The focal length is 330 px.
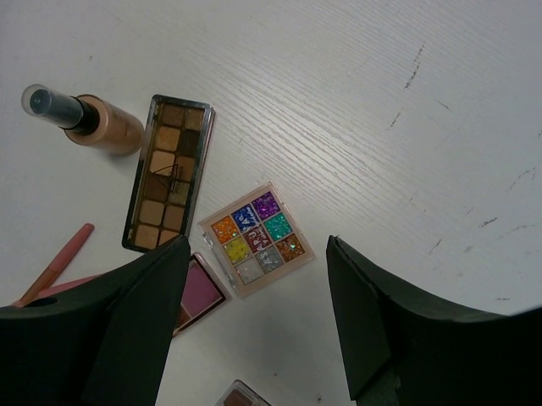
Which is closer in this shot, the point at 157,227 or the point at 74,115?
the point at 74,115

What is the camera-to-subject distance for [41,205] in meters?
0.29

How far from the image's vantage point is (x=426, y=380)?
0.06 m

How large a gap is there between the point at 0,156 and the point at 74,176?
0.07 m

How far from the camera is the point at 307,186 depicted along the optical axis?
0.27 metres

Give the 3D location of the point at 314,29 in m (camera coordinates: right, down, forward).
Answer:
(0.035, -0.144, 0.266)

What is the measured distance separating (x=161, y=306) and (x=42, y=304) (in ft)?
0.15

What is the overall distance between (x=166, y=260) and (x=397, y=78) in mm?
231

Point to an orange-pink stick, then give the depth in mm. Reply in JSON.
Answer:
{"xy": [58, 263], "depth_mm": 283}

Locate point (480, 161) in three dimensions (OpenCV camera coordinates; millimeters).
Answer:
(162, -36, 254)

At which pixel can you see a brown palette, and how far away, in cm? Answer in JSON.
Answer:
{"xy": [169, 173], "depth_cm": 27.2}

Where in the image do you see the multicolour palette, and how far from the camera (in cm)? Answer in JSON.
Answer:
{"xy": [262, 225], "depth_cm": 26.5}

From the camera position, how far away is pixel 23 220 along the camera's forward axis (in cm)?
29.1

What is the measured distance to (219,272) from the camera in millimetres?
273

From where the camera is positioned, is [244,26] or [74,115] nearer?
[74,115]

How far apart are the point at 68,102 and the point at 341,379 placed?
0.28 metres

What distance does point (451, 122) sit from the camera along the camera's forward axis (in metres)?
0.26

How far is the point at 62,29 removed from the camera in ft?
0.94

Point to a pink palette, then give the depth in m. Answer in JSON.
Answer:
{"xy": [201, 290], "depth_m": 0.270}

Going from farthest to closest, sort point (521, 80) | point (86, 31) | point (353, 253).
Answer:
point (86, 31), point (521, 80), point (353, 253)

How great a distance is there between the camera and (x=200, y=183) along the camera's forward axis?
0.899 ft
